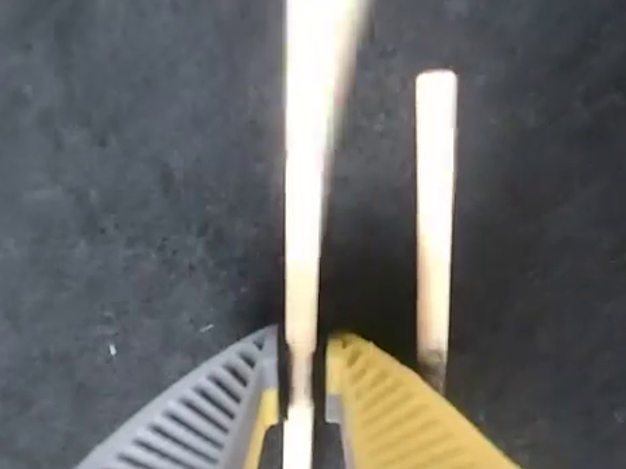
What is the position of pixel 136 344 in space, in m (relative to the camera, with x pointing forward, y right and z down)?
(0.143, -0.041, 0.026)

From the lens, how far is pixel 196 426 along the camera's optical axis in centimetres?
9.7

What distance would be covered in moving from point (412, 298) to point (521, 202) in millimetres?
31

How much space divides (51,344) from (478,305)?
9.7 cm

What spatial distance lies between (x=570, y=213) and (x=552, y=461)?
0.209 feet

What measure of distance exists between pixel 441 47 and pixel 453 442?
0.07 metres

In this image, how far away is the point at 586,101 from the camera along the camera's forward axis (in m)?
0.11

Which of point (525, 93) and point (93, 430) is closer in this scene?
point (525, 93)

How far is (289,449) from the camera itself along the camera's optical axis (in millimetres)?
138

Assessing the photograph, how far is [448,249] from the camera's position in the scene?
12.6 cm

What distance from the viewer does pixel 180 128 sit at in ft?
0.40

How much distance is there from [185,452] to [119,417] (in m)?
0.07

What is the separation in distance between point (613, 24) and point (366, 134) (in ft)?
0.15

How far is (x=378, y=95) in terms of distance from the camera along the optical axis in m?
0.12

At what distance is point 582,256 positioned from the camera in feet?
0.41

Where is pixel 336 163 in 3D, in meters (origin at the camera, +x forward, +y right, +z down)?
(0.121, 0.005, -0.014)

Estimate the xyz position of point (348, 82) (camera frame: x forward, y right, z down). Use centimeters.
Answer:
(11.4, 0.7, -2.8)

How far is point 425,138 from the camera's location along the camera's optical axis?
0.12 meters

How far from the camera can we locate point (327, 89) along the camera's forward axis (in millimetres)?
115
